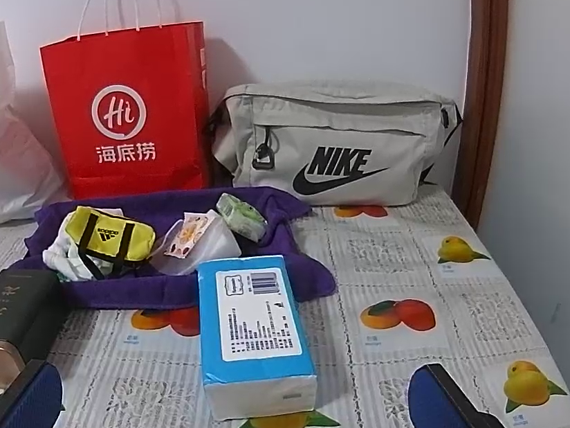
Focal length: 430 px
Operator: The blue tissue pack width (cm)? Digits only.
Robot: 8.6
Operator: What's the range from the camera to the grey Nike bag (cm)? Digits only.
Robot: 59.3
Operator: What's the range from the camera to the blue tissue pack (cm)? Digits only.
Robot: 32.8
